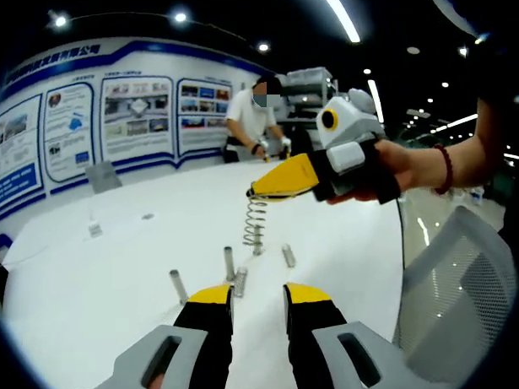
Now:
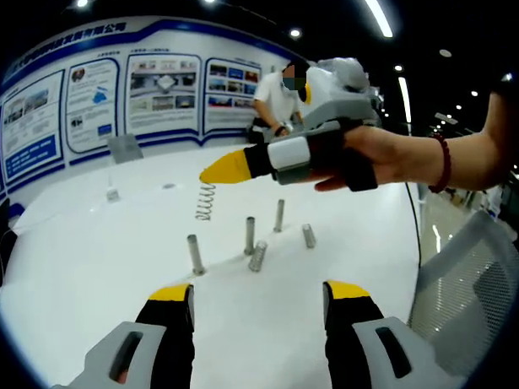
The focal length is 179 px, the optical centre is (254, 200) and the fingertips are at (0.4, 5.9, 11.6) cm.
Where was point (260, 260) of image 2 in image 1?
[242, 285]
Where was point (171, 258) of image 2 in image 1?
[157, 292]
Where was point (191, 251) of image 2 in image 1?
[175, 284]
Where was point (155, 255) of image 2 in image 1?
[142, 289]
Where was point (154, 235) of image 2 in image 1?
[139, 269]
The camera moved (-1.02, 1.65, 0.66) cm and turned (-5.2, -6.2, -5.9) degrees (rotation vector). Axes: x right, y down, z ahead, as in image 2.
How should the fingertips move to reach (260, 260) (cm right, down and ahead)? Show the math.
Same point in image 1: (242, 285)
Lens distortion: small
Without the rotation = (242, 285) rotated by (5.2, 6.2, 5.9) degrees = (254, 265)
Disparity in x = 254 - 260 = -6 px, too small to triangulate
Depth by eye ≈ 23.8 cm
Right of the camera ≈ 0.8 cm
Down from the camera ≈ 8.3 cm
Offset = (right, down, depth) - fingertips = (0.8, 8.3, 23.8) - (0.4, 5.9, 11.6) = (0.4, 2.4, 12.2) cm
Between the fingers? no
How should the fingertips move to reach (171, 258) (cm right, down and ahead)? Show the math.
Same point in image 1: (157, 292)
Lens distortion: too large to triangulate
Depth by eye ≈ 23.3 cm
Right of the camera ≈ -12.2 cm
Down from the camera ≈ 8.5 cm
Offset = (right, down, depth) - fingertips = (-12.2, 8.5, 23.3) - (0.4, 5.9, 11.6) = (-12.6, 2.6, 11.7) cm
Between the fingers? no
